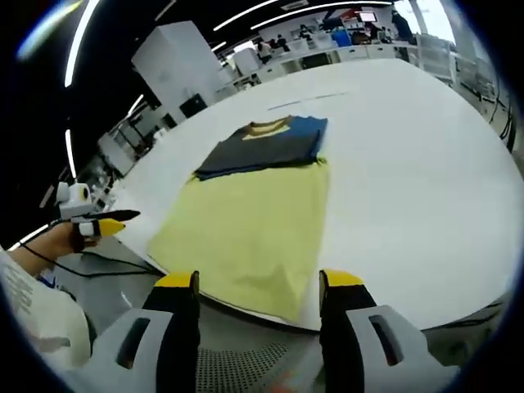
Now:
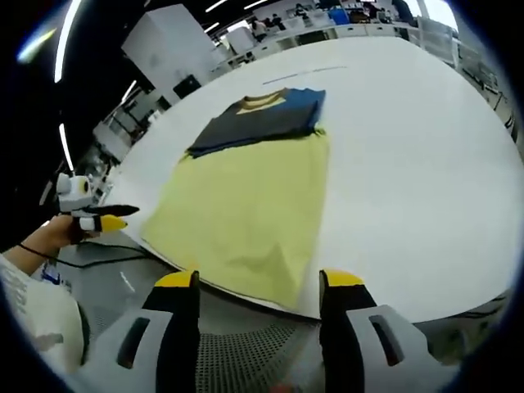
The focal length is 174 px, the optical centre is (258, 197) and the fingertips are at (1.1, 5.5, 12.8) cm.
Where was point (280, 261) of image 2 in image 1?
[283, 280]
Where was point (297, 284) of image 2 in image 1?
[298, 300]
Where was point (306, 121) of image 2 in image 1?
[309, 150]
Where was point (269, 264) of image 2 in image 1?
[273, 282]
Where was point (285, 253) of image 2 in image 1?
[288, 272]
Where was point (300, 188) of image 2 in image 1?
[302, 214]
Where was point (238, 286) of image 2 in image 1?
[243, 301]
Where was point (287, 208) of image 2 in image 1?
[290, 232]
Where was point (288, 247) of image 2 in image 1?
[291, 267]
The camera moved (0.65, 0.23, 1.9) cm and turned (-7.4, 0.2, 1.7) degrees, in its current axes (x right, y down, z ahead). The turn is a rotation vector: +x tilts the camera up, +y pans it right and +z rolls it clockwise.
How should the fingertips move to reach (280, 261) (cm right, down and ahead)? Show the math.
In image 1: (283, 280)
Lens distortion: small
With the camera's turn undone = (283, 280) rotated by (7.4, -0.2, -1.7) degrees = (283, 253)
Parallax in y = 253 - 261 = -8 px, too small to triangulate
Depth ≈ 16.3 cm
Right of the camera ≈ 2.2 cm
Down from the camera ≈ 6.4 cm
From the fingertips = (right, down, depth) - fingertips = (2.2, 6.4, 16.3) - (1.1, 5.5, 12.8) = (1.1, 0.9, 3.5) cm
Would the fingertips close on that exact spot? no
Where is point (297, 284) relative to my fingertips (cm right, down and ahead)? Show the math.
In image 1: (298, 300)
Lens distortion: too large to triangulate
Depth ≈ 14.2 cm
Right of the camera ≈ 3.5 cm
Down from the camera ≈ 8.0 cm
From the fingertips = (right, down, depth) - fingertips = (3.5, 8.0, 14.2) - (1.1, 5.5, 12.8) = (2.4, 2.5, 1.4) cm
Would the fingertips close on that exact spot? no
